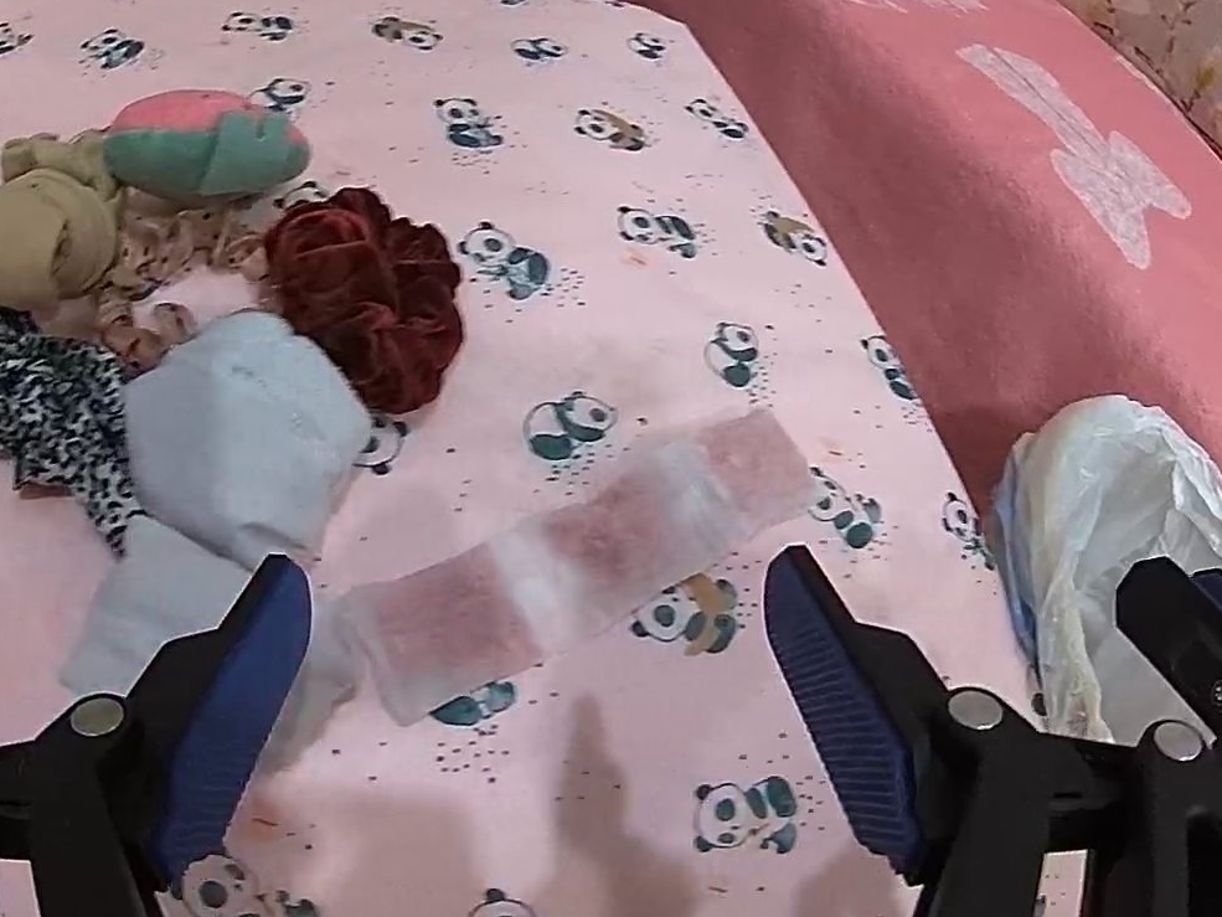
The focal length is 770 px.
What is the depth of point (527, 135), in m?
0.34
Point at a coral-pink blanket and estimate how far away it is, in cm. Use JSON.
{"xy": [963, 144], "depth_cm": 43.0}
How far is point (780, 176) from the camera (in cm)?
38.0
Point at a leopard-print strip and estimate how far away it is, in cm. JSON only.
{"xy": [39, 400], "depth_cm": 17.9}
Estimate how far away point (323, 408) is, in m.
0.19
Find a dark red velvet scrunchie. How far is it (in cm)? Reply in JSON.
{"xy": [361, 292], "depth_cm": 20.5}
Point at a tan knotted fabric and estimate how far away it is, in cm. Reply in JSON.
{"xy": [32, 238], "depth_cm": 16.8}
